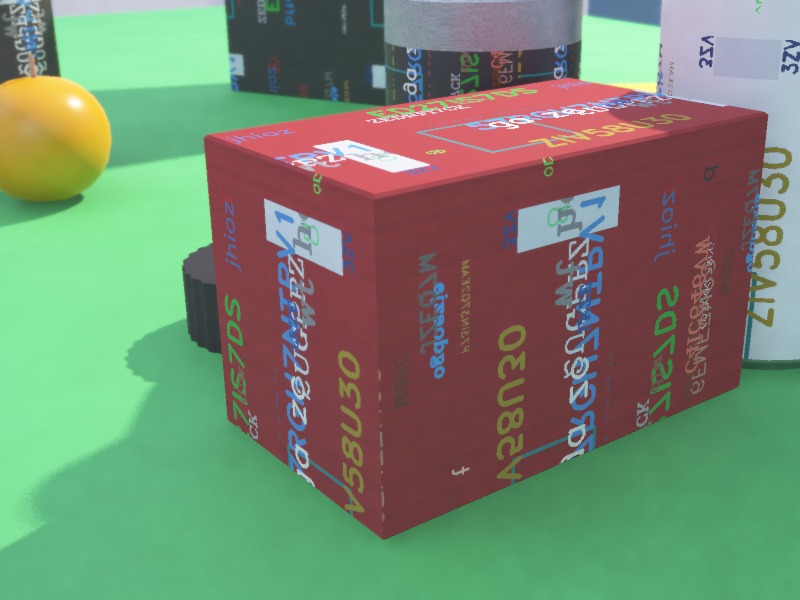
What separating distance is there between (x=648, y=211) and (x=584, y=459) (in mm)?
64

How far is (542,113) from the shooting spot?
0.915ft

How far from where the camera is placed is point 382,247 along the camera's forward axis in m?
0.212

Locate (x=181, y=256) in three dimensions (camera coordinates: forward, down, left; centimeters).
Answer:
(42.4, -1.7, 8.7)

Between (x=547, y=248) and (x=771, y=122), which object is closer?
(x=547, y=248)

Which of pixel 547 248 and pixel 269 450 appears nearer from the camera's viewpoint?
pixel 547 248

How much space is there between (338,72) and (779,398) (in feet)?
1.577

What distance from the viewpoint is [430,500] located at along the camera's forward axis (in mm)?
241

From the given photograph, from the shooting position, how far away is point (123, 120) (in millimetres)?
680

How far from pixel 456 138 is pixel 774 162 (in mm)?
96

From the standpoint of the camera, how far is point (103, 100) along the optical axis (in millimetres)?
747

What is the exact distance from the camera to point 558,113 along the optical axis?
0.278 m

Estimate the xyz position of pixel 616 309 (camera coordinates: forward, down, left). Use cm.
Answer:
(26.2, 0.2, -5.3)

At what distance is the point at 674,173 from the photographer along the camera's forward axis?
0.853 feet

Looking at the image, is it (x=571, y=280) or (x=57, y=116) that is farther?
(x=57, y=116)

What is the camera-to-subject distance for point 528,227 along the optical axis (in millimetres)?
235

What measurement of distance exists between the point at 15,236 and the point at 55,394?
0.546 feet
